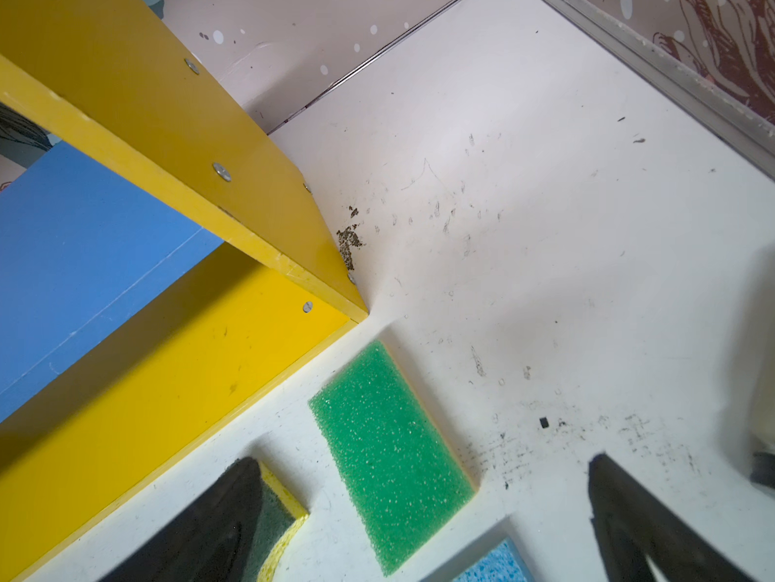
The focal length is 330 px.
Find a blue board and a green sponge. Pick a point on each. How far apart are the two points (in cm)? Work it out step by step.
Blue board: pixel (74, 247), depth: about 18.7 cm
Green sponge: pixel (411, 487), depth: about 20.1 cm
Offset in the image plane: about 23.3 cm
Depth offset = 20.1 - 18.7 = 1.4 cm
Distance = sqrt(offset in the image plane^2 + depth offset^2) = sqrt(23.3^2 + 1.4^2) = 23.3 cm
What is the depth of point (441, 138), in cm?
32.2
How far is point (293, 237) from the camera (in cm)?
22.1
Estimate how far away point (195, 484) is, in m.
0.273
